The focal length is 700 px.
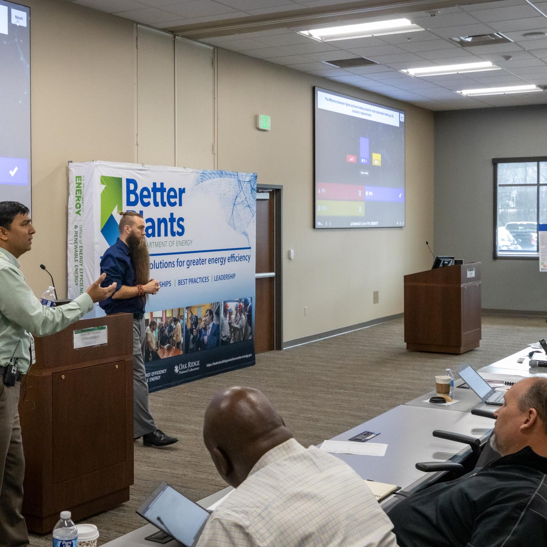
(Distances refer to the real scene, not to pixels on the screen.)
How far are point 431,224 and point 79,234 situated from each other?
842 centimetres

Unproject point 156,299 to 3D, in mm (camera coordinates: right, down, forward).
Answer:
(-1075, 239, 6453)

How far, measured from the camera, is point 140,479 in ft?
14.0

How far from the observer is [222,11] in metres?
6.24

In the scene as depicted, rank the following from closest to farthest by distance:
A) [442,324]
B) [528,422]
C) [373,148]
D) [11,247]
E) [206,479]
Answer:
[528,422]
[11,247]
[206,479]
[442,324]
[373,148]

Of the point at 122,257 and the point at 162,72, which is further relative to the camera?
the point at 162,72

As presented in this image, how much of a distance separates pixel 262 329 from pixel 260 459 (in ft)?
24.1

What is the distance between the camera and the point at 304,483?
133 cm

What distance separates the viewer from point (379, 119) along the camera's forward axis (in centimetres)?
1087

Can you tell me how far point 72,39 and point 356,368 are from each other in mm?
4326

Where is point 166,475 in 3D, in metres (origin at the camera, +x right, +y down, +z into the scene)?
(-0.66, 1.25, 4.33)

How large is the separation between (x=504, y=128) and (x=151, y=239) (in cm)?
803

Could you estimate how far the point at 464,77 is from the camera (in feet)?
31.1

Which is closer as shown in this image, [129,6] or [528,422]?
[528,422]

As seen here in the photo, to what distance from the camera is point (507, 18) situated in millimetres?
6586

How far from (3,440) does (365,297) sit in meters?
8.22

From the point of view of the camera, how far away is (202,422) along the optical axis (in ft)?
18.1

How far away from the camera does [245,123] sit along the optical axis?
26.6 ft

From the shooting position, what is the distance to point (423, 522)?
193 cm

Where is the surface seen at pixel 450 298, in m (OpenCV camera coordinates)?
(2.10, 0.29, 8.30)

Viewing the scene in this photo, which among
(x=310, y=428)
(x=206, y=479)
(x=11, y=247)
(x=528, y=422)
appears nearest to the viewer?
(x=528, y=422)

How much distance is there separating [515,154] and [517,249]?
5.35 feet

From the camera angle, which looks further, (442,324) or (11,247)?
(442,324)
